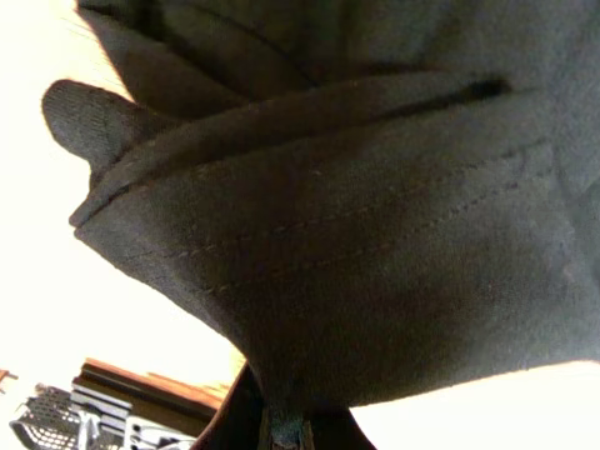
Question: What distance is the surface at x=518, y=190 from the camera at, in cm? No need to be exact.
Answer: approx. 17 cm

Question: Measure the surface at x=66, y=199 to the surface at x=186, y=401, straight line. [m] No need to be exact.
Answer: approx. 0.19 m

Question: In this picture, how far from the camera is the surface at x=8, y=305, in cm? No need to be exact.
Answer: approx. 30 cm

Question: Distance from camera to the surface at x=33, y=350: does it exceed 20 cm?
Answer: yes

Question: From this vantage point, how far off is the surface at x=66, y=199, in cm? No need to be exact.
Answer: approx. 23 cm

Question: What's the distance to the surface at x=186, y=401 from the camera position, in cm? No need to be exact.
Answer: approx. 33 cm

